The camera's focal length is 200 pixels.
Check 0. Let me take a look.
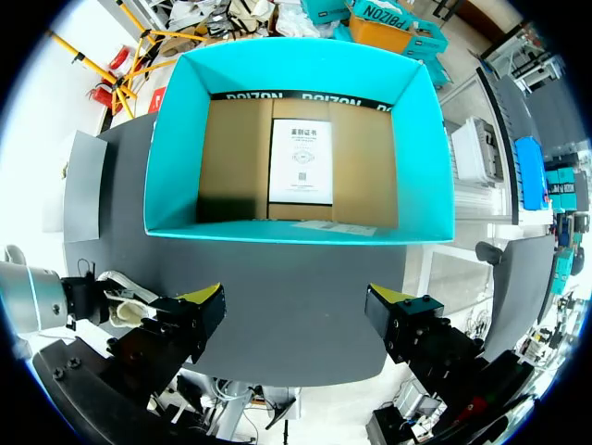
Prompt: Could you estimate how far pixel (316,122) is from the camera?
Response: 34.4 centimetres

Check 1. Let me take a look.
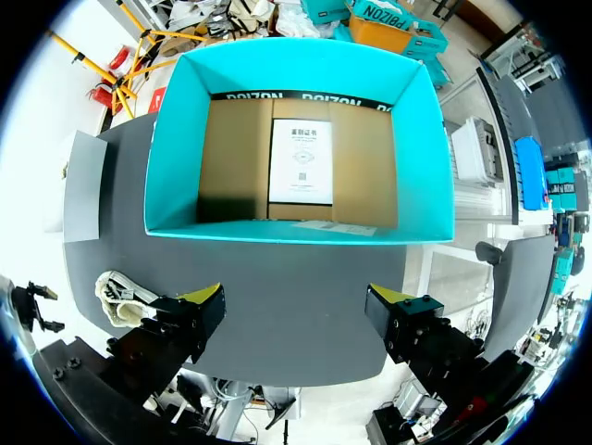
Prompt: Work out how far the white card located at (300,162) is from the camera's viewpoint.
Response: 34.6 centimetres

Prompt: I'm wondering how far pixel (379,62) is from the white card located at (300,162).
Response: 23.3 centimetres

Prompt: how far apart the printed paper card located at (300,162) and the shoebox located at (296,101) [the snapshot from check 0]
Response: 13.3 centimetres

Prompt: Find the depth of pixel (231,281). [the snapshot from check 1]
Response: 35.1 centimetres

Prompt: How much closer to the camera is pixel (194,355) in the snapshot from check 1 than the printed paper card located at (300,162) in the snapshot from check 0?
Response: 28.2 centimetres

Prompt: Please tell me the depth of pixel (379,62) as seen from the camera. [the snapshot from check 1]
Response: 21.6 centimetres

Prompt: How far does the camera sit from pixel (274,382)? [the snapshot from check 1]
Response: 35.6 centimetres

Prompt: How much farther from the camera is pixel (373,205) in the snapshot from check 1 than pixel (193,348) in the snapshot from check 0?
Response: 28.2 centimetres

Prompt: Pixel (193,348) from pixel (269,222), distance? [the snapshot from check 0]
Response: 25.1 centimetres

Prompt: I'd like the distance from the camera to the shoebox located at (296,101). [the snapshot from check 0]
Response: 34.1 centimetres

